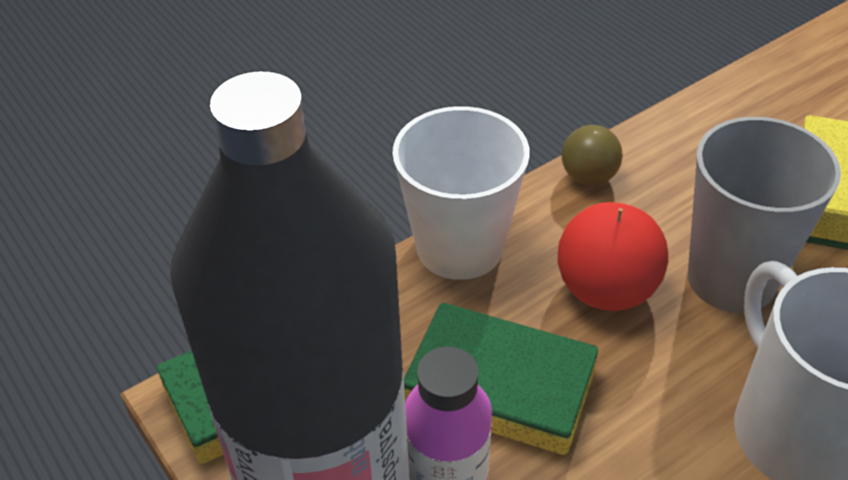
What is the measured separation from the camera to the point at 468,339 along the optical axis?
24.69 inches

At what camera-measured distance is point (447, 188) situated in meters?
0.71

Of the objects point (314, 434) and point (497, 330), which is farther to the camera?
point (497, 330)

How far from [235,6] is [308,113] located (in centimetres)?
40.6

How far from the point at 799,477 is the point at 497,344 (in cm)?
18.8

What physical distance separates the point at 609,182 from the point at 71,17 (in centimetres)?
173.2

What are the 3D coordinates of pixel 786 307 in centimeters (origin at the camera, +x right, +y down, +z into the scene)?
(20.3, 3.8, 56.7)

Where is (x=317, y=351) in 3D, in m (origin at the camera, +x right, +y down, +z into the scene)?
(-0.039, 0.041, 0.374)

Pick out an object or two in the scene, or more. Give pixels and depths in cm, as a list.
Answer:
- cup [460,168]: 70.4 cm
- sponge [517,373]: 60.9 cm

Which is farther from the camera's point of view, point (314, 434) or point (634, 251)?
point (634, 251)

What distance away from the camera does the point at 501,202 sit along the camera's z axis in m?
0.64

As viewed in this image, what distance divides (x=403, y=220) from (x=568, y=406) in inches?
45.83

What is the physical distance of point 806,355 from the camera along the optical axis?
614 millimetres

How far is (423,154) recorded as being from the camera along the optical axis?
686mm

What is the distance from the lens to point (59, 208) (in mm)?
1778

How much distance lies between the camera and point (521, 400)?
596 millimetres

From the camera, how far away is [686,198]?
29.24 inches

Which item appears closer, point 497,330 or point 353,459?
point 353,459
